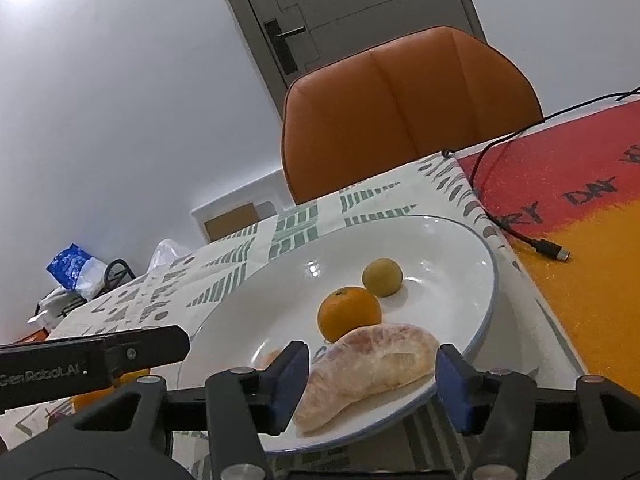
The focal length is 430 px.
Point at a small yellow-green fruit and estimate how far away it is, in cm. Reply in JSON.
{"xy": [382, 277], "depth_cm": 29.3}
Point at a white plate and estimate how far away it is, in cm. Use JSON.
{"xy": [450, 243], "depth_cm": 27.7}
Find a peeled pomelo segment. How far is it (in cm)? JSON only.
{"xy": [370, 375], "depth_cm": 22.1}
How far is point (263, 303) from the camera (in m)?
0.323
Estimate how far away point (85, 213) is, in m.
1.773
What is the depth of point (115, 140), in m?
1.648
